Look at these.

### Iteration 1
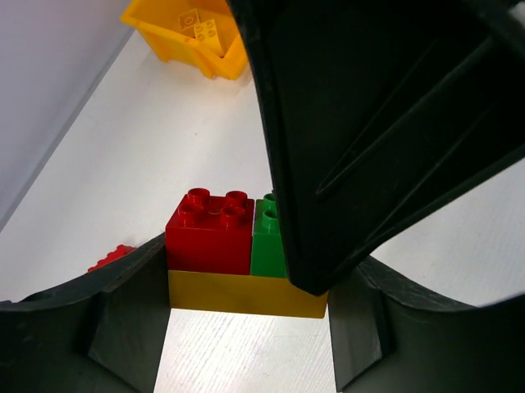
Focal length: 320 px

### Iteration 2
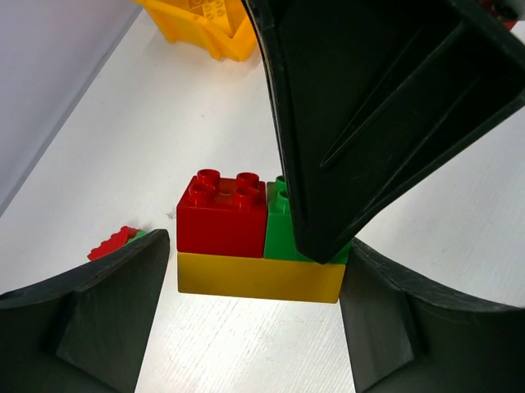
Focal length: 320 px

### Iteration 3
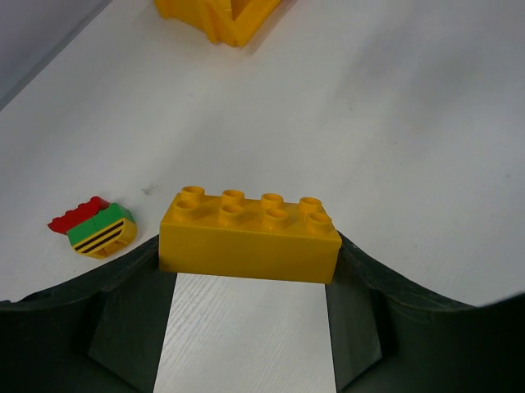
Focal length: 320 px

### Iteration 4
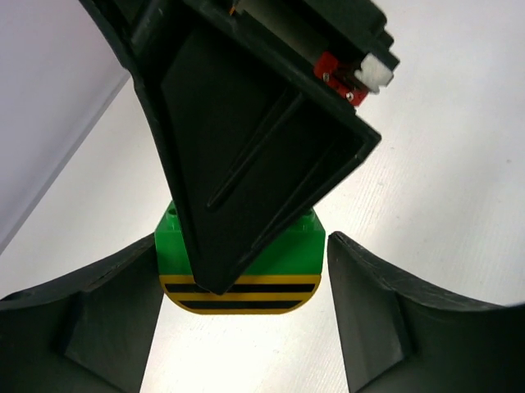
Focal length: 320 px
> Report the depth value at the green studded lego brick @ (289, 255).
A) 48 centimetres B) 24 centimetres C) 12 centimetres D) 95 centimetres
C) 12 centimetres
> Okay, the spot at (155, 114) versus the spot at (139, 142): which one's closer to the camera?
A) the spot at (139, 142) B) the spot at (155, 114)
B) the spot at (155, 114)
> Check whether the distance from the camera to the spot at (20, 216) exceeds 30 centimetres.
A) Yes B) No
A) Yes
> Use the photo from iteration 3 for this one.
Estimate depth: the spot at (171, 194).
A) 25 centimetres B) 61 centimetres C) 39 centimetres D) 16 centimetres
C) 39 centimetres
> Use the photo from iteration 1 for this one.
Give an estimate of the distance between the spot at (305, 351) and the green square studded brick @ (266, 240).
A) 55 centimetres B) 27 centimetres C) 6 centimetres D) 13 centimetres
B) 27 centimetres
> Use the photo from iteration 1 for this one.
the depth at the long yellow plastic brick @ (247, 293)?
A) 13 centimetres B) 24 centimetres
A) 13 centimetres
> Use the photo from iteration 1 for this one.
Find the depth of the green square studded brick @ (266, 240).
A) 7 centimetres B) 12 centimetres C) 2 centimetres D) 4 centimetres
B) 12 centimetres
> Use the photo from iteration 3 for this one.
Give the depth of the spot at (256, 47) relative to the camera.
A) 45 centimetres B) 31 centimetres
A) 45 centimetres
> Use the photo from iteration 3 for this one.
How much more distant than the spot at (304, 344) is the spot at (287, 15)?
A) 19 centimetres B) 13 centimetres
B) 13 centimetres
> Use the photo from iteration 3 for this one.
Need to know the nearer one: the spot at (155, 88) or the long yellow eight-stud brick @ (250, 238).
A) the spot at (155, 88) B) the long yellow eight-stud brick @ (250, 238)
B) the long yellow eight-stud brick @ (250, 238)
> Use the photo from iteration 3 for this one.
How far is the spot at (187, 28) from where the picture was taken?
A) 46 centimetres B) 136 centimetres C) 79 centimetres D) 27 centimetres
A) 46 centimetres
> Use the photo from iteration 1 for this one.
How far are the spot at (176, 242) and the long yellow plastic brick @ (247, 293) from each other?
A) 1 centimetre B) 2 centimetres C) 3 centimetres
C) 3 centimetres
